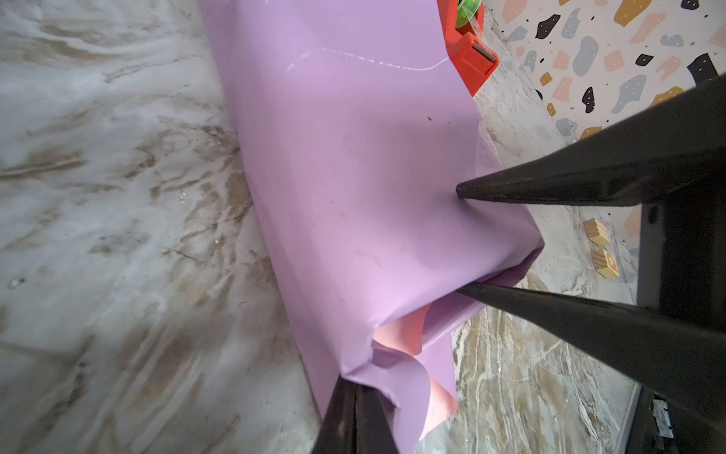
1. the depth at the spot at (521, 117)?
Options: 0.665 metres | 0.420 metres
0.420 metres
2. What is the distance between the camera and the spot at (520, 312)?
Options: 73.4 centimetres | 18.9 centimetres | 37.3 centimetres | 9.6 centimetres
9.6 centimetres
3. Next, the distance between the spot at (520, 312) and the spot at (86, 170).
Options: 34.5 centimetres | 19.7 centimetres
19.7 centimetres
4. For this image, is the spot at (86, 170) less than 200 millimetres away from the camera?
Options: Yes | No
Yes
